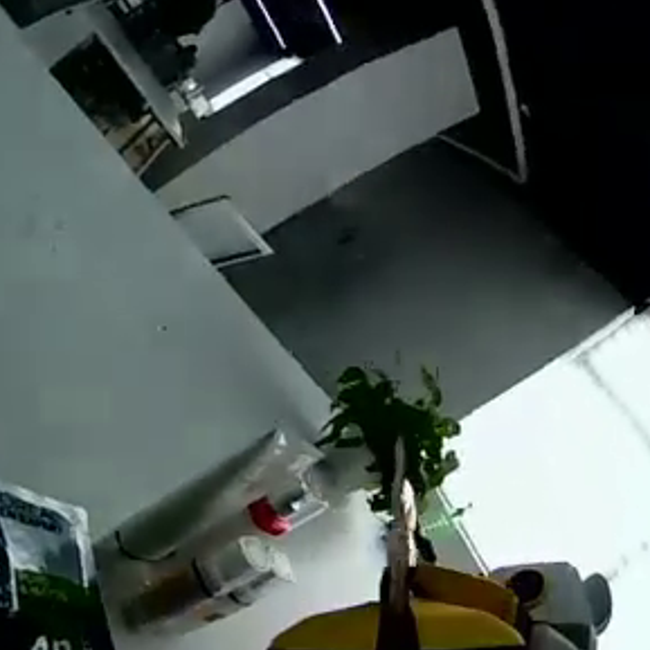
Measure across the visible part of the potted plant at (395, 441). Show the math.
True size ≈ 29.2 cm
Edge pixels: (320, 439), (444, 443)
Apparent size = √((444 - 320)² + (443 - 439)²) = 124 px
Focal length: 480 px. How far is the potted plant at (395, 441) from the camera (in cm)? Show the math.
Distance = focal length × true size / apparent size = 480 × 29.2 / 124 = 113.0 cm
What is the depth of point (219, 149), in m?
2.445
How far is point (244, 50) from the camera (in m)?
4.526
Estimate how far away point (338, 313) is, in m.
3.233
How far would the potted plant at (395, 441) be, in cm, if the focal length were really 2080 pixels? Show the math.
Distance = focal length × true size / apparent size = 2080 × 29.2 / 124 = 489.8 cm
